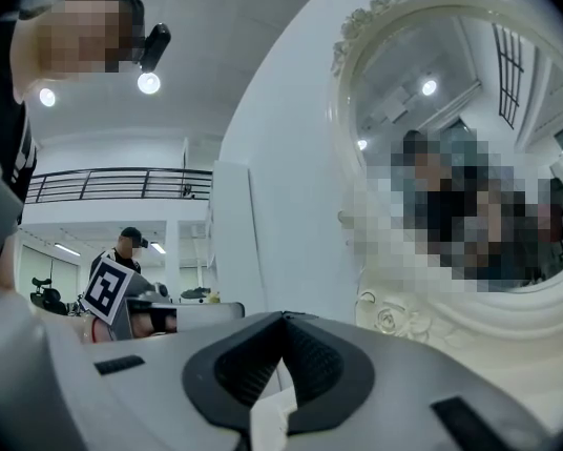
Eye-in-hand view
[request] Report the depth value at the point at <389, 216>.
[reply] Approx. 24.9 centimetres
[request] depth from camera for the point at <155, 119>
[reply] Approx. 339.5 centimetres
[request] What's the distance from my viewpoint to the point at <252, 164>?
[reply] Approx. 108.4 centimetres
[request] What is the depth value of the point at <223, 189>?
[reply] Approx. 100.0 centimetres
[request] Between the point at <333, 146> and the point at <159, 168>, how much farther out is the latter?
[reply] Approx. 271.2 centimetres
